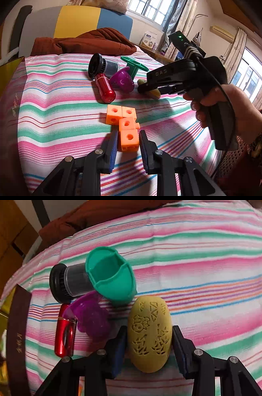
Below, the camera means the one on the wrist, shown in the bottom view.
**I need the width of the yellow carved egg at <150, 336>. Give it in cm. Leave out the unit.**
3.9

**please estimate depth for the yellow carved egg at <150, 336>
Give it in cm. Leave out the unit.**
9.8

